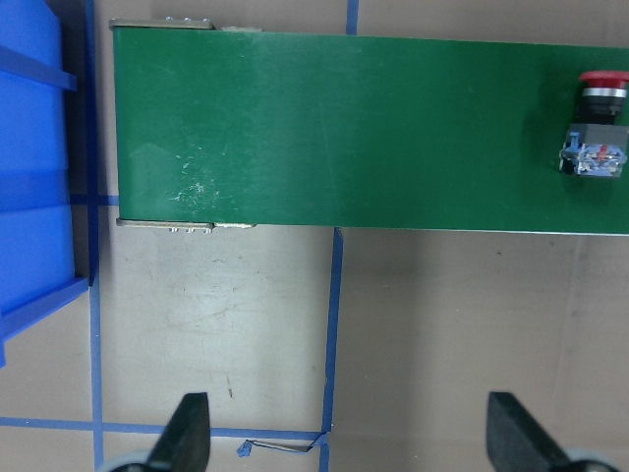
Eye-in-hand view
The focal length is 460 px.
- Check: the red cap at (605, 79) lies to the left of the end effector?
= no
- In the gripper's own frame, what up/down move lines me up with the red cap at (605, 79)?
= up: 6.2 in
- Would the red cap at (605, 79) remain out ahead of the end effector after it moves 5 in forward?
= yes
